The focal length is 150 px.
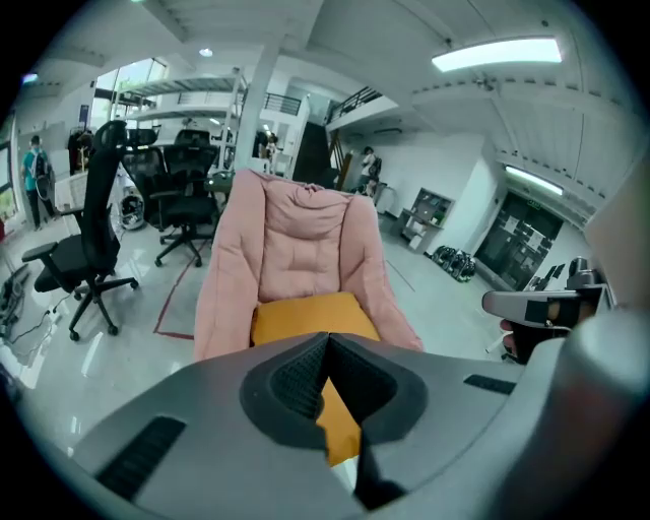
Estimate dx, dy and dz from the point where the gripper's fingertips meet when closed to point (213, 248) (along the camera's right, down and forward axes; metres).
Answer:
(-0.338, -0.083, 0.276)

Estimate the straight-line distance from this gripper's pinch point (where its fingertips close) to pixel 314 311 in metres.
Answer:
0.37

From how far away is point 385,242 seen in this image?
2.95m

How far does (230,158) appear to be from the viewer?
1.88m

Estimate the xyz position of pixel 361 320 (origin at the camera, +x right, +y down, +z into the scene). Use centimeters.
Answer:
(10.8, 19.8, 46.3)

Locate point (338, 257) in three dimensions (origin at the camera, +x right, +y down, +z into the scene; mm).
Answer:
(52, -5, 689)

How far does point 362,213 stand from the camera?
673mm

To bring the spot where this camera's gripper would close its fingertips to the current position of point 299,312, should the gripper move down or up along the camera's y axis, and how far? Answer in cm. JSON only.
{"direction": "down", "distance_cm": 10.9}

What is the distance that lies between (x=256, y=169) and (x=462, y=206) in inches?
137.60

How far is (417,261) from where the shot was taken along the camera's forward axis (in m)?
2.60

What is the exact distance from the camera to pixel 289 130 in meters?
3.45

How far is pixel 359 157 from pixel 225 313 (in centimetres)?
489.2

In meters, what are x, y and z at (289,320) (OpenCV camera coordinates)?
(-0.107, 0.178, 0.415)

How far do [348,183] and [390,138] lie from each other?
190.8 cm

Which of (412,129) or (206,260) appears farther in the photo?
(412,129)

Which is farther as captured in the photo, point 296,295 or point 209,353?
point 296,295

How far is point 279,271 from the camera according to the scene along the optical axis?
593mm

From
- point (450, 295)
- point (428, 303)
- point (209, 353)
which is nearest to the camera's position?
point (209, 353)

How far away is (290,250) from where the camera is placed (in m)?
0.62

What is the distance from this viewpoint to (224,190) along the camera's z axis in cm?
103.3

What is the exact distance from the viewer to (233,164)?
74.21 inches

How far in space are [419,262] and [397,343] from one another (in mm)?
2662

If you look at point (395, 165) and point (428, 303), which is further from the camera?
point (395, 165)

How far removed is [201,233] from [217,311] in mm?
1479

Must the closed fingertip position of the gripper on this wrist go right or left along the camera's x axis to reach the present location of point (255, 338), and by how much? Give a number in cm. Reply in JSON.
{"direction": "left", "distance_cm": 19.9}

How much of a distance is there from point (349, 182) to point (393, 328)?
4.71 meters

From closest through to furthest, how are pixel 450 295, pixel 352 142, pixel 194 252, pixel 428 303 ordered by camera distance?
pixel 194 252
pixel 428 303
pixel 450 295
pixel 352 142
